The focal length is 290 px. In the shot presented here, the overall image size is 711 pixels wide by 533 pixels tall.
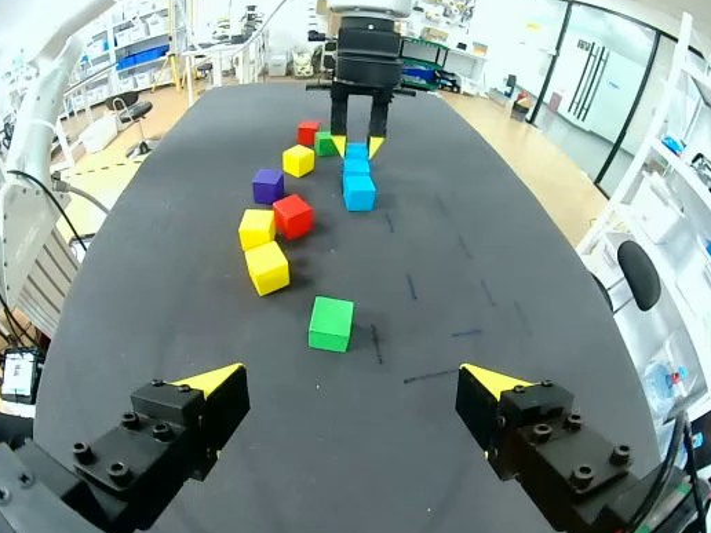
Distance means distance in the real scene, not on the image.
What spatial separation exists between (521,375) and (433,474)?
123 millimetres

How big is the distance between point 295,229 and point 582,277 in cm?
38.5

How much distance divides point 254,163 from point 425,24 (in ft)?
13.651

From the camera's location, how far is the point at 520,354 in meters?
0.237

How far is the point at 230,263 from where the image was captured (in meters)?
0.269

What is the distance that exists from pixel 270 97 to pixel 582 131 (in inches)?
160.94

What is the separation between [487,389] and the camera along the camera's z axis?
8.0 cm

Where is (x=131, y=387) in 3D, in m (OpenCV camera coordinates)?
(-0.187, 0.100, 0.174)

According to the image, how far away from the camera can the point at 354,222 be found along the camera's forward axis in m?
0.326

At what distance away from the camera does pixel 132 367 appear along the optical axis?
0.185 m

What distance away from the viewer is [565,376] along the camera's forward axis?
22.3cm

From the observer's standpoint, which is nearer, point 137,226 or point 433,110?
point 137,226

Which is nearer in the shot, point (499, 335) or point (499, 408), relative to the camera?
point (499, 408)

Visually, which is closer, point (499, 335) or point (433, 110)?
point (499, 335)

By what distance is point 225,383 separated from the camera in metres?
0.089

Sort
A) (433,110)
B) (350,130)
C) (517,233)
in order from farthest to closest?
(433,110)
(350,130)
(517,233)

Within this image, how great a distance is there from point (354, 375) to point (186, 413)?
0.545 feet

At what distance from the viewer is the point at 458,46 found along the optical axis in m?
3.134

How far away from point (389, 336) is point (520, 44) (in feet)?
16.988

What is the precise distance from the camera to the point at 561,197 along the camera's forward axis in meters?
2.024

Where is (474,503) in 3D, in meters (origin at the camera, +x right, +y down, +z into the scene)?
(0.087, 0.177, 0.149)

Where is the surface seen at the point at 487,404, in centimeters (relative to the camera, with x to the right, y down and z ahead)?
(4.0, 4.3, 7.6)

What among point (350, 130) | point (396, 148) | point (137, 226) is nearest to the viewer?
point (137, 226)
